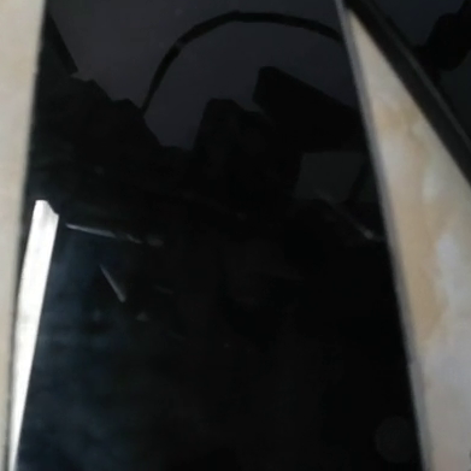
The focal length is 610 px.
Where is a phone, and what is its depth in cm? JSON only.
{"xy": [218, 331], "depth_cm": 10.5}
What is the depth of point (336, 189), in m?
0.117
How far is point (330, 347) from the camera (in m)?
0.104
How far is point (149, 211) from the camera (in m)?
0.115
